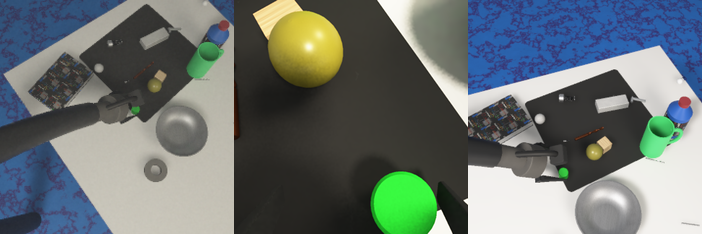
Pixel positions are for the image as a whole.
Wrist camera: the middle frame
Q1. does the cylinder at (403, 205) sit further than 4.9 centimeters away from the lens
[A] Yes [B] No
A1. [A] Yes

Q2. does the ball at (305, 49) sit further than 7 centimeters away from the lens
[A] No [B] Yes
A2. [B] Yes

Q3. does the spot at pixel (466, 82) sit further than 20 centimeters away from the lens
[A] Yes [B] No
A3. [B] No

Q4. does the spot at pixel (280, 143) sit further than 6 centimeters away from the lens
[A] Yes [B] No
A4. [A] Yes

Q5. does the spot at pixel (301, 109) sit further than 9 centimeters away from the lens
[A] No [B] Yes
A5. [B] Yes

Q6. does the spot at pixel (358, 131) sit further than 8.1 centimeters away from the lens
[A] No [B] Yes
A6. [B] Yes

